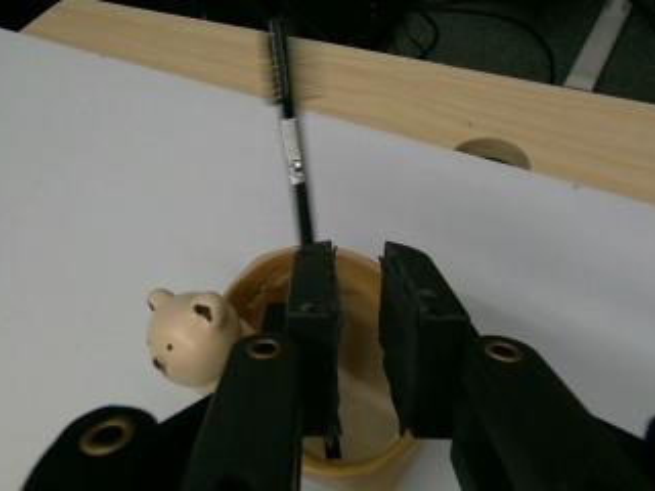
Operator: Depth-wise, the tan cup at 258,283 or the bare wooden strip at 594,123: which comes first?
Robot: the tan cup
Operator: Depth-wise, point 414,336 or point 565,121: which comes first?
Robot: point 414,336
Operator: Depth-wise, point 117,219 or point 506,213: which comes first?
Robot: point 506,213
